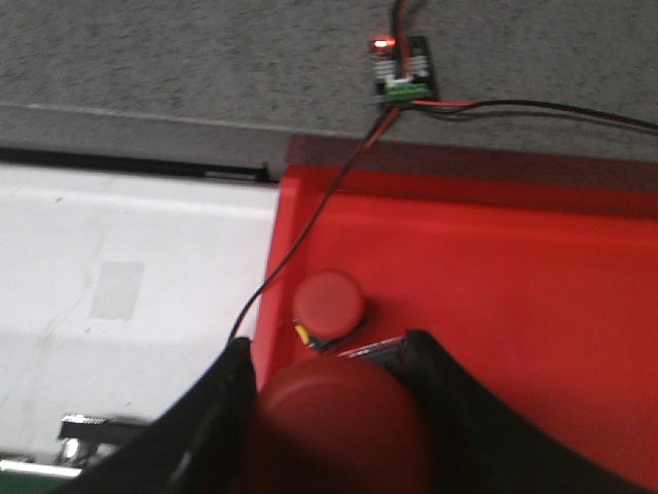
estimated depth of point (233, 51) (mm): 308
point (356, 428) z-depth (mm): 87
point (511, 294) compared to point (258, 125), nearer: point (258, 125)
range to point (307, 235) (mm): 363
spatial distance point (356, 428) to point (511, 294) (mm): 281
estimated depth of point (227, 382) (mm): 91
